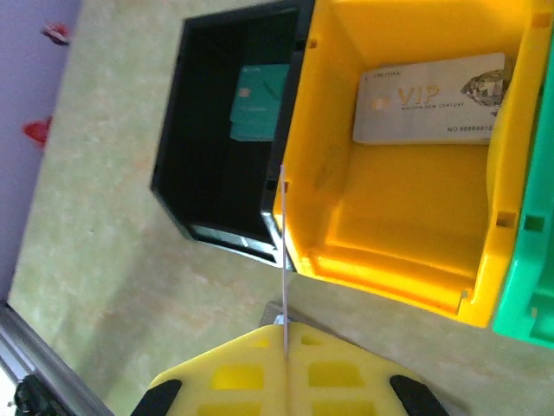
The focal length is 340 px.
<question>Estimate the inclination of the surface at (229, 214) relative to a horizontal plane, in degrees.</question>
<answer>8 deg</answer>
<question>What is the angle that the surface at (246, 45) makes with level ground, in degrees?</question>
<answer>90 deg</answer>
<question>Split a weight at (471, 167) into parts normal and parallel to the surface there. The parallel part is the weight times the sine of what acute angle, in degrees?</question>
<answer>0 deg</answer>
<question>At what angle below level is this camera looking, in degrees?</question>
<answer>58 deg</answer>
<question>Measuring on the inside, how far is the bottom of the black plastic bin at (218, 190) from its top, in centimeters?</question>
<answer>8 centimetres</answer>
